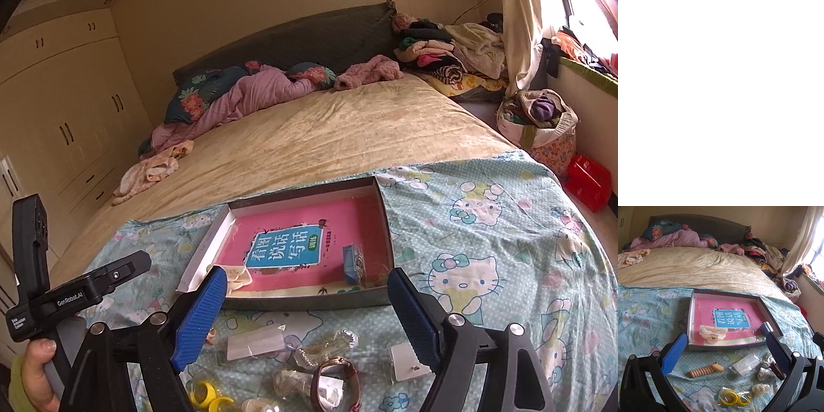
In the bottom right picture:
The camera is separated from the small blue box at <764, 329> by 30.3 cm.
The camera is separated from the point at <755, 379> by 19.7 cm.
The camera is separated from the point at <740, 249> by 125.8 cm.
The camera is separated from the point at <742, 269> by 81.2 cm.
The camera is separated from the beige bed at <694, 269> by 55.5 cm.
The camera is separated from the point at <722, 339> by 25.4 cm.
